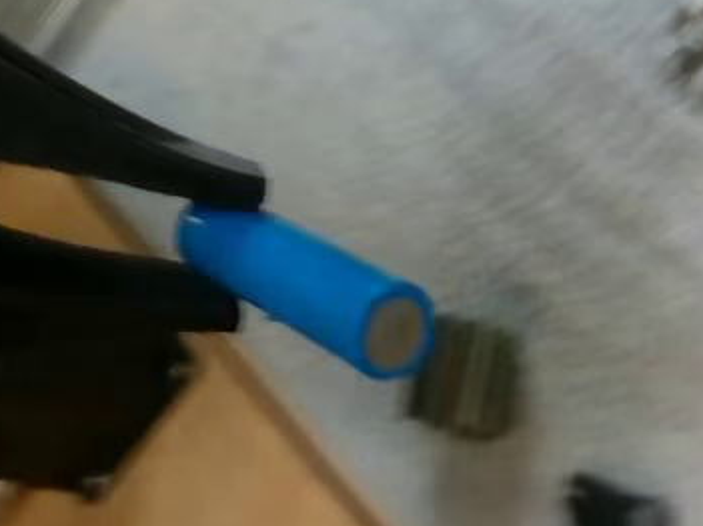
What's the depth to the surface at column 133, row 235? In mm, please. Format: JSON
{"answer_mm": 627}

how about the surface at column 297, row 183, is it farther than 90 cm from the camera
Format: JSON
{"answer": false}

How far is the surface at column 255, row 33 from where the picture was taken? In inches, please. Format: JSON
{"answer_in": 24.2}

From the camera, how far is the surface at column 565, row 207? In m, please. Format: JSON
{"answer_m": 0.481}

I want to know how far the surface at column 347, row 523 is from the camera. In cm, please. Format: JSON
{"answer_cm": 49.7}

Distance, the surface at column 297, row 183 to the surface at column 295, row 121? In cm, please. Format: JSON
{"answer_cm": 3.2}

